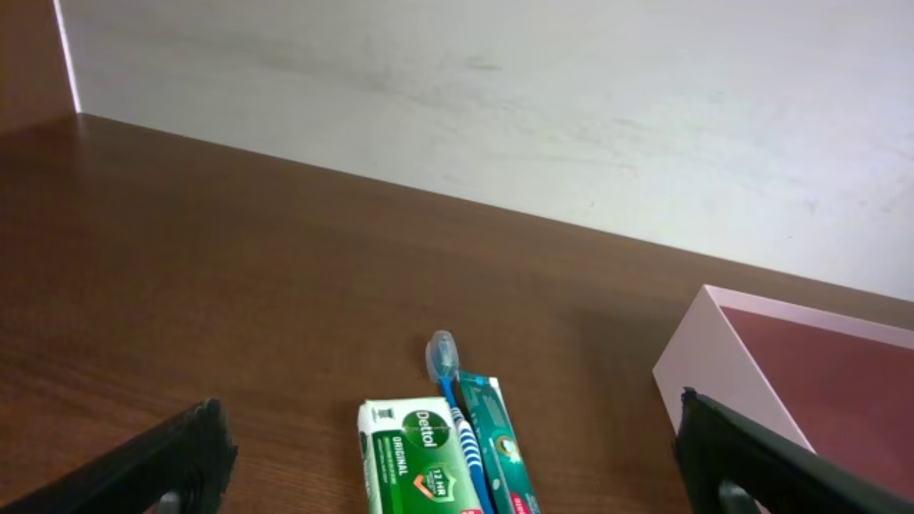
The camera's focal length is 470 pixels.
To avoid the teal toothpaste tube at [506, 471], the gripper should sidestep left.
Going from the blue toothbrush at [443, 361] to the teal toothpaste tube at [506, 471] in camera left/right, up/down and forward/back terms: 3.8 centimeters right, 4.8 centimeters down and 6.6 centimeters back.
